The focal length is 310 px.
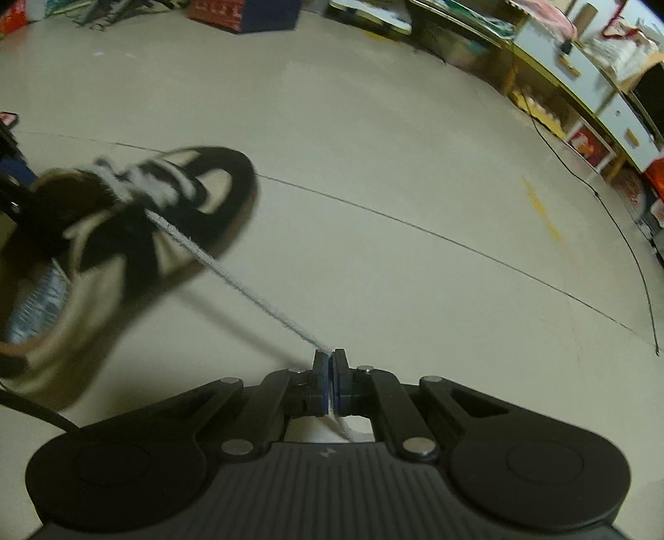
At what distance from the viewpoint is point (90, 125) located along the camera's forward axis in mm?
247

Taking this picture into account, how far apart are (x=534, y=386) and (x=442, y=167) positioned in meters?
0.30

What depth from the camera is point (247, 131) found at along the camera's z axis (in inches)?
11.97

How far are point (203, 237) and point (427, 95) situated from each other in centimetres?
58.6

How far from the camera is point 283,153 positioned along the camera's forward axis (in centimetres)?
29.9

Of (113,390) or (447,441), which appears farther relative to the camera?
(113,390)

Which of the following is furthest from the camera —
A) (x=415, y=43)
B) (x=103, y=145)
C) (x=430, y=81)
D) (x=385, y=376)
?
(x=415, y=43)

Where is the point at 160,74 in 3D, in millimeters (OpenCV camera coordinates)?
(-251, -309, 333)

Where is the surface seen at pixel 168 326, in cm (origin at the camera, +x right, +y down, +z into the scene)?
(-10.5, 3.0, 18.3)

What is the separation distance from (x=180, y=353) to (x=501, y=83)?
1.41 m

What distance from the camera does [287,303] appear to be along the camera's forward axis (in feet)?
0.71

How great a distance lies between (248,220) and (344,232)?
0.273ft

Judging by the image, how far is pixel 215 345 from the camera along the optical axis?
18.7 centimetres

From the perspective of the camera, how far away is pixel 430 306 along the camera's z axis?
25.6 centimetres

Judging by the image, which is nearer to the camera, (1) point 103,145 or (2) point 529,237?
(1) point 103,145

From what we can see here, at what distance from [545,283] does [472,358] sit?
0.658 ft

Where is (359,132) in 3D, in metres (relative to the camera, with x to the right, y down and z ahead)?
(0.040, -0.190, 0.364)

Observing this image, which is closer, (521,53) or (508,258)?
(508,258)

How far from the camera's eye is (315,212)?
26.9 centimetres

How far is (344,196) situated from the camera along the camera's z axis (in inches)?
11.46

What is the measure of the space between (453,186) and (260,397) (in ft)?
1.23

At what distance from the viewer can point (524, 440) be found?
0.156ft

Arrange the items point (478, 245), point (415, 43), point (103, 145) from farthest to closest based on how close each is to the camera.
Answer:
point (415, 43) > point (478, 245) > point (103, 145)
